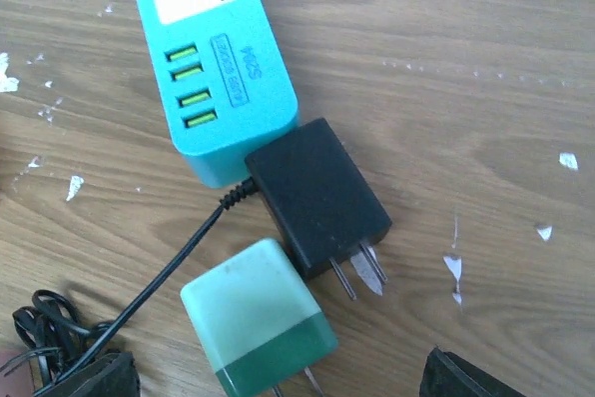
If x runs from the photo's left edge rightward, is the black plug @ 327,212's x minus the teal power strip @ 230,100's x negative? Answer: No.
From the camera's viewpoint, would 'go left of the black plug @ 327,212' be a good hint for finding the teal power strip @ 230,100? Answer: Yes.
